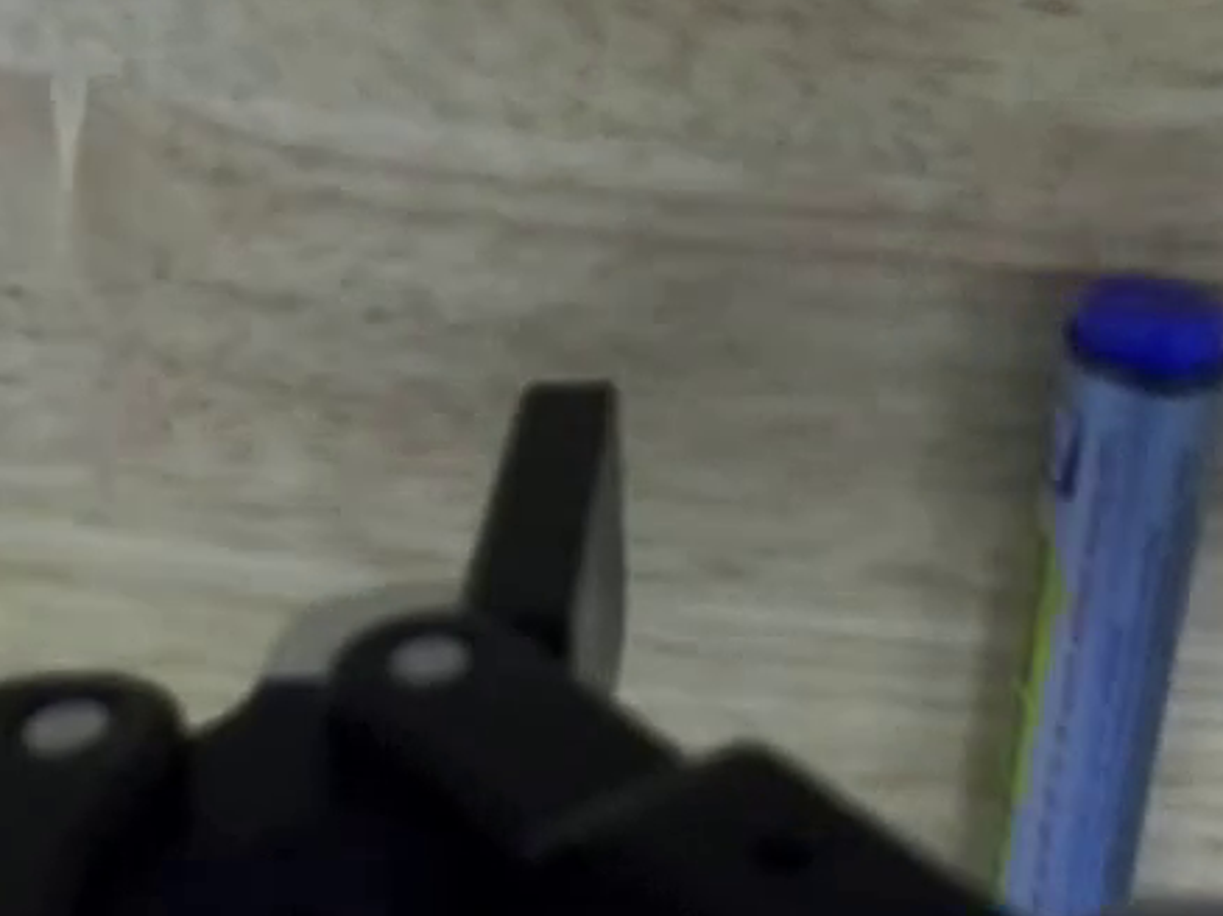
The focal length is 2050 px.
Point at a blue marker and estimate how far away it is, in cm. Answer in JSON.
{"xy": [1154, 333], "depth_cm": 22.9}
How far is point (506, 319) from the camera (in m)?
0.237
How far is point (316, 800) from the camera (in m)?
0.112
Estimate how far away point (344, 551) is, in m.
0.248
